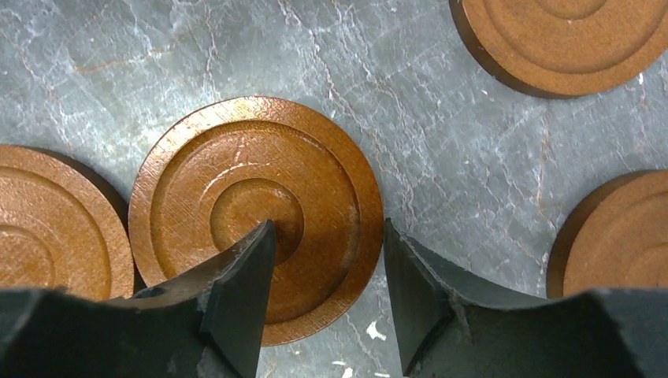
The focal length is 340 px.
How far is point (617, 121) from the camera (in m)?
0.165
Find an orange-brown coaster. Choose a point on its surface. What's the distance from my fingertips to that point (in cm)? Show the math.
Where the fingertips would meet: at (328, 228), depth ≈ 15.0 cm
Orange-brown coaster: at (254, 161), depth ≈ 14.9 cm
Forward = object depth - fingertip depth = 14.9 - 15.0 = -0.1 cm
Right of the fingertips ≈ -3.3 cm
Down from the fingertips ≈ -2.9 cm
Total distance = √(forward² + right² + down²) = √((-0.1)² + (-3.3)² + (-2.9)²) = 4.4 cm
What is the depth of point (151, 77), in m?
0.150
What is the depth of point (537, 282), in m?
0.168
